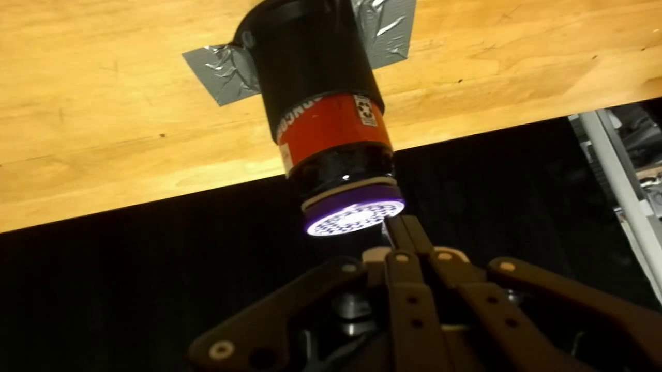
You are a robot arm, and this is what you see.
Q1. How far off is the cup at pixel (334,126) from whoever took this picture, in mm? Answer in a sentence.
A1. The camera sees the cup at pixel (334,126) at a depth of 218 millimeters.

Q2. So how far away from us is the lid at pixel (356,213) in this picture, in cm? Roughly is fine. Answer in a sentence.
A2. The z-distance from the camera to the lid at pixel (356,213) is 22 centimeters.

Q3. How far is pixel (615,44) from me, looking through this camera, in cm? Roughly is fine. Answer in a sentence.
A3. Relative to the camera, pixel (615,44) sits at a depth of 42 centimeters.

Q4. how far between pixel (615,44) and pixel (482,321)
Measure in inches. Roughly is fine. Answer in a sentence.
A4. From pixel (615,44) to pixel (482,321) it is 18 inches.

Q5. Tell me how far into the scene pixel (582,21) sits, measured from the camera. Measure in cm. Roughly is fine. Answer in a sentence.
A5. Along the camera's viewing axis, pixel (582,21) is 36 centimeters out.

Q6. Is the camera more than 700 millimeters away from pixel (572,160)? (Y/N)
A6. Y.

